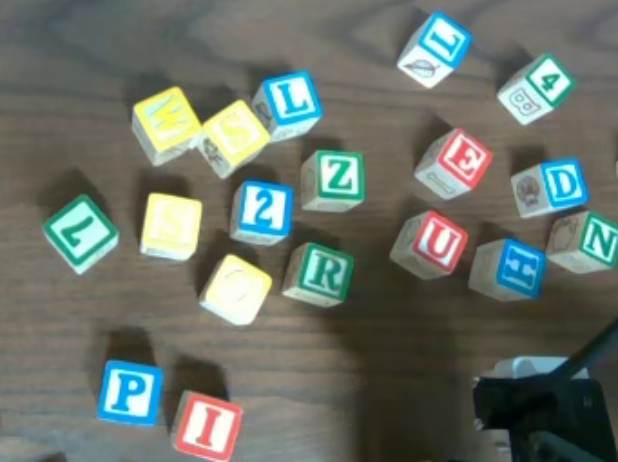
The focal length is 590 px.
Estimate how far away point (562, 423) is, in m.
0.247
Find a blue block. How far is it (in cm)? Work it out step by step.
Pixel: (133, 379)
Edges: (126, 422), (134, 364)
Size in the image = sqrt((134 - 126)^2 + (422 - 364)^2) = 59 px
True size ≈ 3.0 cm
Distance = focal length * true size / size in the image = 590 * 3.0 / 59 = 30.0 cm
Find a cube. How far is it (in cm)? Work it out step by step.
Pixel: (80, 231)
Edges: (61, 210), (101, 257)
Size in the image = sqrt((101 - 61)^2 + (257 - 210)^2) = 62 px
True size ≈ 3.3 cm
Distance = focal length * true size / size in the image = 590 * 3.3 / 62 = 31.4 cm
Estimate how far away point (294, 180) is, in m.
0.379
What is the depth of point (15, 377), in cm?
32.8
